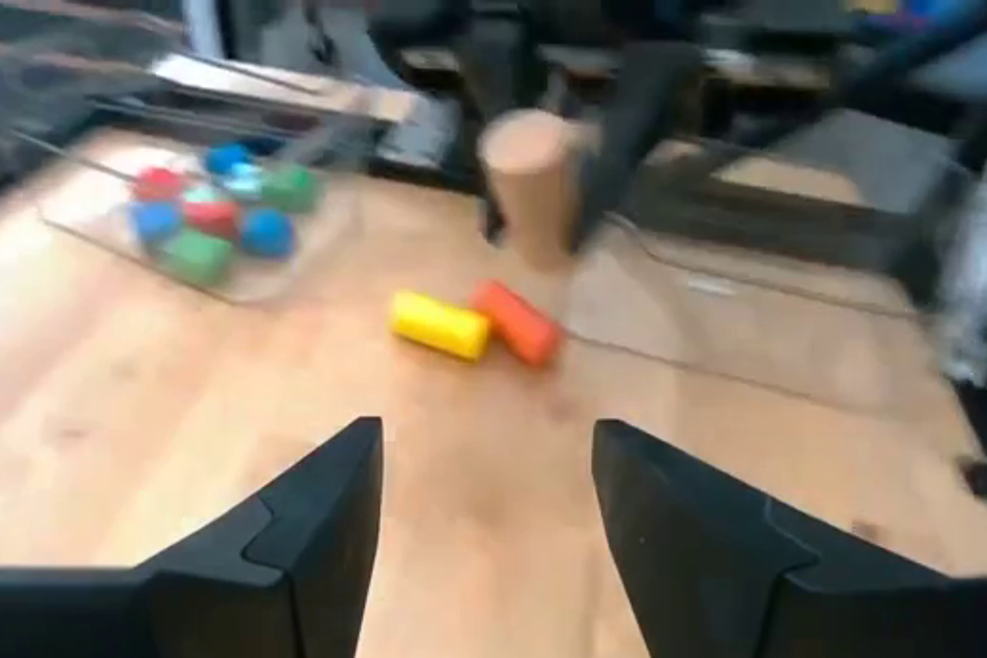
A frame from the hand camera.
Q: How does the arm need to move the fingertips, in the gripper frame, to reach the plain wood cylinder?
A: 0.022 m right; 0.049 m up; 0.129 m forward
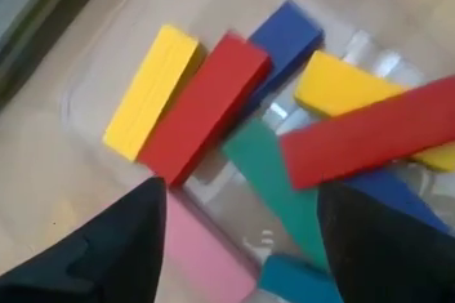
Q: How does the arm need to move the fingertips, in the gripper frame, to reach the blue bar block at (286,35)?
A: 0.029 m right; 0.030 m up; 0.105 m forward
